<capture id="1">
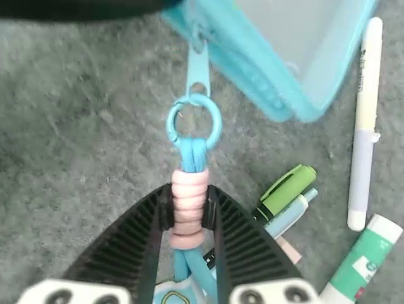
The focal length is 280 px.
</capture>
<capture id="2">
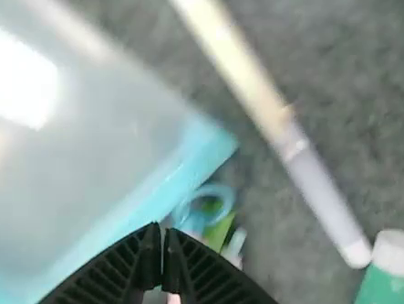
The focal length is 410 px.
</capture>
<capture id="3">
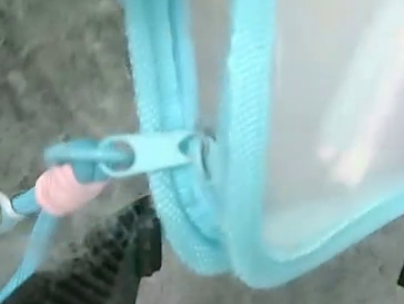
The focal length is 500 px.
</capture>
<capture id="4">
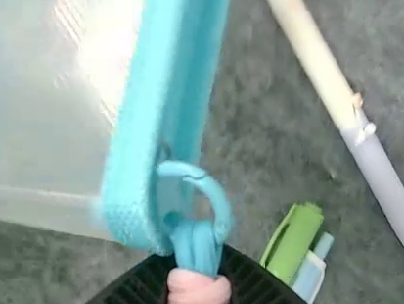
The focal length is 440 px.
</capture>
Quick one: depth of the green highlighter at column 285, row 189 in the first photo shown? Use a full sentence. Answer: In camera coordinates, the green highlighter at column 285, row 189 in the first photo shown has a depth of 7.3 inches.
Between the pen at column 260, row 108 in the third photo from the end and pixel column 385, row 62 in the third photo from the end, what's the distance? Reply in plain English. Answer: Straight-line distance, the pen at column 260, row 108 in the third photo from the end to pixel column 385, row 62 in the third photo from the end: 2.0 inches.
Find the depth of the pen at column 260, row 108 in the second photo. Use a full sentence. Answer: The pen at column 260, row 108 in the second photo has a depth from the camera of 6.2 inches.
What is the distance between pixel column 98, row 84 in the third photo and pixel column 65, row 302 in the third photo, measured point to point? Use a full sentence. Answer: The vector from pixel column 98, row 84 in the third photo to pixel column 65, row 302 in the third photo has a length of 4.8 inches.
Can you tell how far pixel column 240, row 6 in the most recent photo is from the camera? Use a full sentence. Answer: The estimated depth of pixel column 240, row 6 in the most recent photo from the camera is 7.5 inches.
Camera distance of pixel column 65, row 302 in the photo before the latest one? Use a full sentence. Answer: From the lens, pixel column 65, row 302 in the photo before the latest one is about 3.7 inches away.
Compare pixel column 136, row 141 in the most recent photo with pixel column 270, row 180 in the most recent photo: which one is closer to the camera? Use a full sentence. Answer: Looking at pixel column 136, row 141 in the most recent photo and pixel column 270, row 180 in the most recent photo, the camera sits closer to pixel column 136, row 141 in the most recent photo.
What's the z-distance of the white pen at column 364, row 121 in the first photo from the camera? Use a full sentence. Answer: Relative to the camera, the white pen at column 364, row 121 in the first photo sits at a depth of 7.4 inches.
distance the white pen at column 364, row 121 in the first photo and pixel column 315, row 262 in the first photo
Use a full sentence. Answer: In the real scene, the white pen at column 364, row 121 in the first photo and pixel column 315, row 262 in the first photo are separated by 4.1 inches, point to point.
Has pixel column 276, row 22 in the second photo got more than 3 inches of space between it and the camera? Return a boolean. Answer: true
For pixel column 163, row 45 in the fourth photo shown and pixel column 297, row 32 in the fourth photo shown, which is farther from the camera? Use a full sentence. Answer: Comparing pixel column 163, row 45 in the fourth photo shown with pixel column 297, row 32 in the fourth photo shown, the object at greater depth is pixel column 297, row 32 in the fourth photo shown.
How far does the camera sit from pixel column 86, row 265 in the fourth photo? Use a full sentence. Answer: Relative to the camera, pixel column 86, row 265 in the fourth photo sits at a depth of 7.7 inches.
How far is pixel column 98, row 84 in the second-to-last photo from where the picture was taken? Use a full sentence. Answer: Relative to the camera, pixel column 98, row 84 in the second-to-last photo sits at a depth of 8.0 inches.
